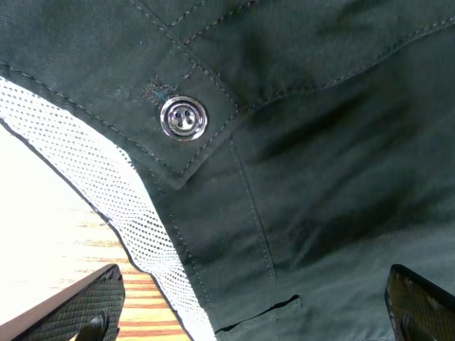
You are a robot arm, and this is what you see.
Prompt: Left or right: which way does the black garment at pixel (x=372, y=161) travel to reach the metal button in this shot? Answer in JSON.
Response: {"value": "left"}

Prompt: In this gripper camera view, is the metal button narrow enough to fit between fingers that open to 3cm? Answer in JSON.
Response: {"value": true}

